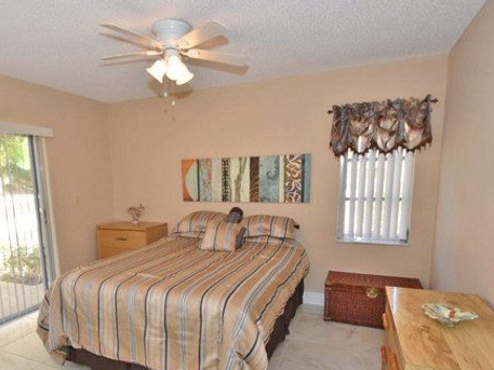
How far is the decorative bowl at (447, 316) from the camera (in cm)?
146.2
